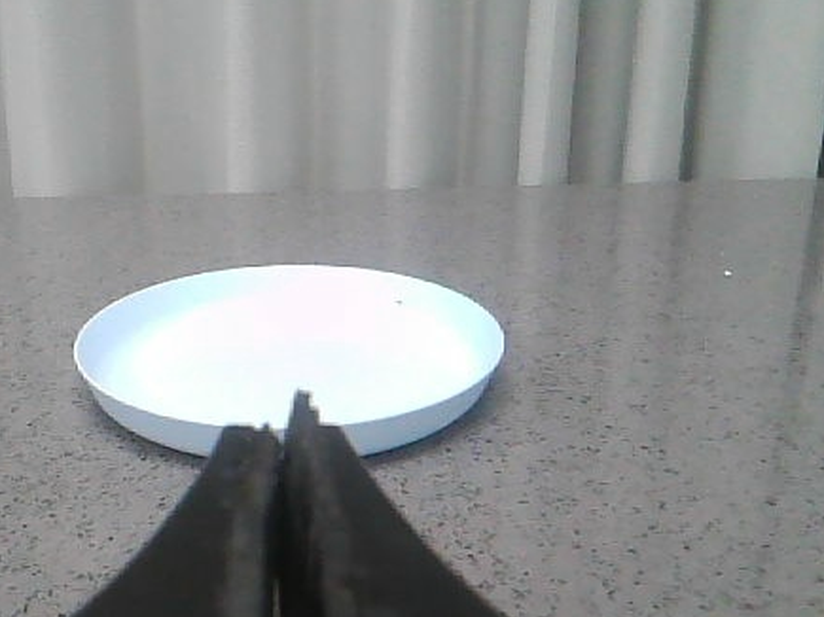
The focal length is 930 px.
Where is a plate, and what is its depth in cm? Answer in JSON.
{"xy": [197, 354], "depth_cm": 43.5}
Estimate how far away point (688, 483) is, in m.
0.320
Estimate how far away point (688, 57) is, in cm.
72.2
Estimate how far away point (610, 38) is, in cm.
72.2
